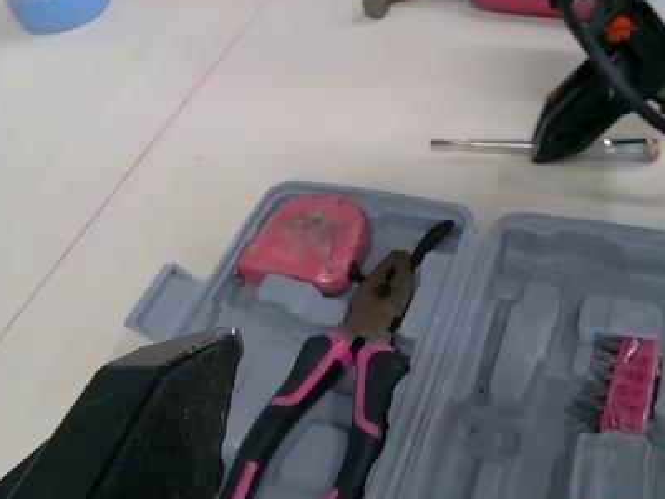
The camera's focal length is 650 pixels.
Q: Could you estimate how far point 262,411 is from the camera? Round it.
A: The camera is 28 centimeters from point 262,411.
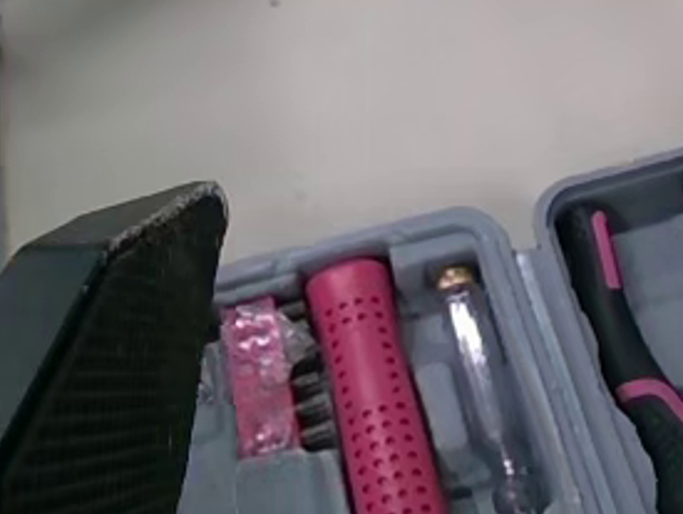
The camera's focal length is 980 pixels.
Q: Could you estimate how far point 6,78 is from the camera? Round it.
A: The camera is 38 centimeters from point 6,78.
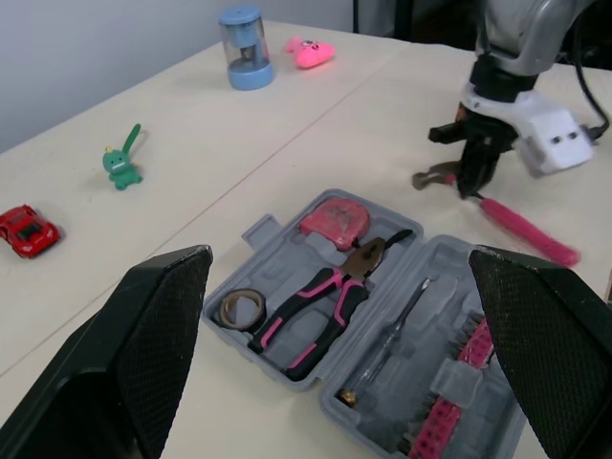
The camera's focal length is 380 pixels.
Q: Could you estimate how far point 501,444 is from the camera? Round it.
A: The camera is 24 centimeters from point 501,444.
